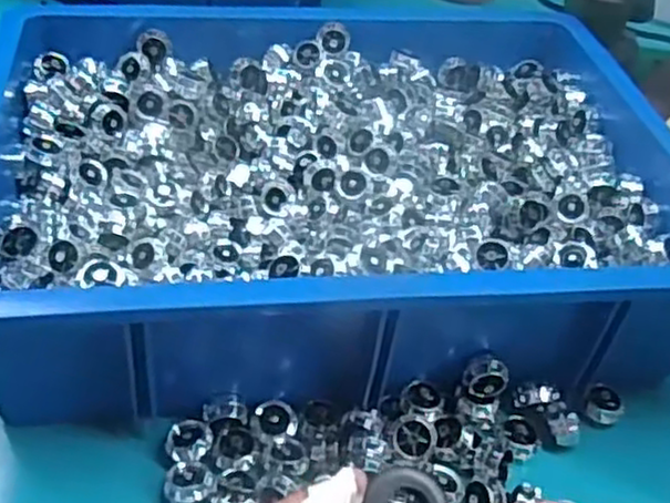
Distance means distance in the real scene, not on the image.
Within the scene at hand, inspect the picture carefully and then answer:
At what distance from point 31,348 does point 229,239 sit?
16.8cm

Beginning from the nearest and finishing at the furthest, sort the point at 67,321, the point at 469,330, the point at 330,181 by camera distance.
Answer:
1. the point at 67,321
2. the point at 469,330
3. the point at 330,181

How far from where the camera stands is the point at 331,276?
1.370ft

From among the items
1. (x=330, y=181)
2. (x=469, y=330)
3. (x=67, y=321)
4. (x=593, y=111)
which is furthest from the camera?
(x=593, y=111)

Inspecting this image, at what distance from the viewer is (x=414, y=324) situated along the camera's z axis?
0.46 m

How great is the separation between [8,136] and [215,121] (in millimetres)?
141

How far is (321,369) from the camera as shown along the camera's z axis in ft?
1.51

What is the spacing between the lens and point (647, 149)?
543mm

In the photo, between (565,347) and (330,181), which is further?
(330,181)

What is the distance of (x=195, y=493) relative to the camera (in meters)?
0.40

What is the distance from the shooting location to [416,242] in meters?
0.49

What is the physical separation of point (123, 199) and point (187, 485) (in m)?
0.19

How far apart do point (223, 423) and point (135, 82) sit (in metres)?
0.26

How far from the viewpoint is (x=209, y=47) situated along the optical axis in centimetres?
61.5

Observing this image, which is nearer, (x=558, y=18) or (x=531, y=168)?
(x=531, y=168)

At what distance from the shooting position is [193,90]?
0.57 metres

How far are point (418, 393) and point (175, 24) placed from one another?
34.0cm

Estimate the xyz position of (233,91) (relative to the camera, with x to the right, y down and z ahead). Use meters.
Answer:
(-0.078, -0.122, 0.588)

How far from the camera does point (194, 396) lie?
44.5 cm

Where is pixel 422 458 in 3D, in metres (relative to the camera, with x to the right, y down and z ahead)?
(0.046, 0.109, 0.423)

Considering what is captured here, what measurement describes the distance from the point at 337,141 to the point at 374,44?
0.414 ft

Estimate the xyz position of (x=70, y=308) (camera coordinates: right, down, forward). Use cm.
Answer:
(-12.3, 2.6, 36.1)

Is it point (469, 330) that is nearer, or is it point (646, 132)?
point (469, 330)
